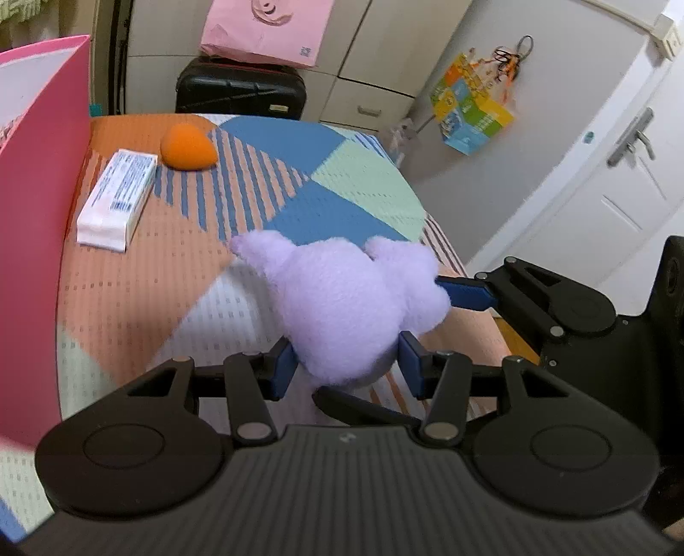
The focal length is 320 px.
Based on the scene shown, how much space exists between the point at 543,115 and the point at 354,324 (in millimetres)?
808

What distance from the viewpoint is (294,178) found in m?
0.29

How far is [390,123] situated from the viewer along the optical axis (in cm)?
117.3

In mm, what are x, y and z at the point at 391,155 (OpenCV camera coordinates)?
(174, -407, 1149)

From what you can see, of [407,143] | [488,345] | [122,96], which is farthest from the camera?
[407,143]

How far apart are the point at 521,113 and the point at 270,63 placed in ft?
2.23

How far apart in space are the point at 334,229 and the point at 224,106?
0.64 m

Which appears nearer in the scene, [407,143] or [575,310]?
[575,310]

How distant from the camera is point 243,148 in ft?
0.95

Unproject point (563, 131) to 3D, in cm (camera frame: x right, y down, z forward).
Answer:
(52.2, -31.8, 58.5)

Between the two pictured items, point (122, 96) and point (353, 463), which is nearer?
point (353, 463)

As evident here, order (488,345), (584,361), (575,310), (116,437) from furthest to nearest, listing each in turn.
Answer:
(488,345) > (575,310) > (584,361) > (116,437)

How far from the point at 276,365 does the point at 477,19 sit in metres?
1.21

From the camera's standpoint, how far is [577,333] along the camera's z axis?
0.12 metres

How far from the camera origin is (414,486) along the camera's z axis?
4.3 cm

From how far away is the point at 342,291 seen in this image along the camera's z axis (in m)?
0.14

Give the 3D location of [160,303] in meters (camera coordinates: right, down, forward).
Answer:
(-0.113, 0.024, 0.172)

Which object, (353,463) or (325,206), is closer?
(353,463)

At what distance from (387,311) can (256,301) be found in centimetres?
9.6

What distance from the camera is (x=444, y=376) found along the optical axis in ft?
0.28

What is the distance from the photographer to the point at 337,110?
3.473 feet

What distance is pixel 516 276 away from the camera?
6.81 inches

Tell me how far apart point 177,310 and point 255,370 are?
10.3 cm
